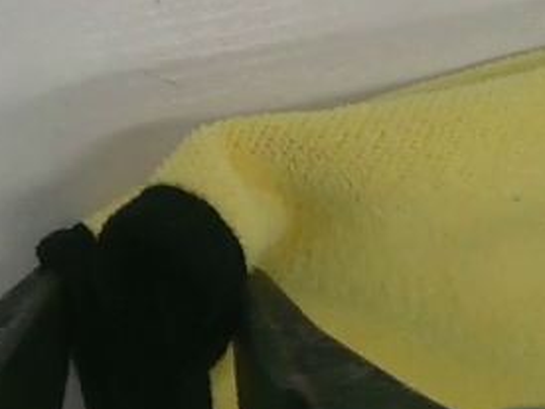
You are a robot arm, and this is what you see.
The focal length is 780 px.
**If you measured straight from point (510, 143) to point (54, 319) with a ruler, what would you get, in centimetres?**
9.4

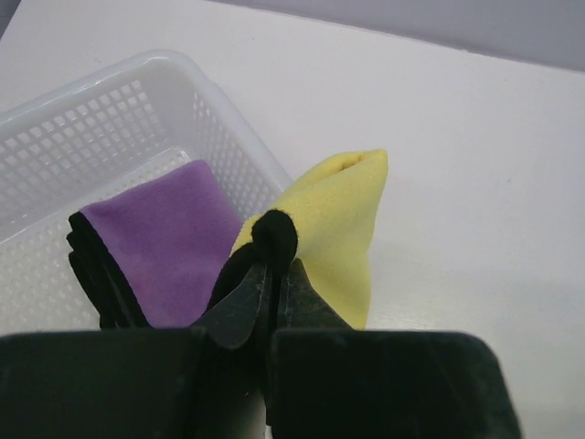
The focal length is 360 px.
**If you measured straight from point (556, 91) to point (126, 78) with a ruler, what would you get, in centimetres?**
54.4

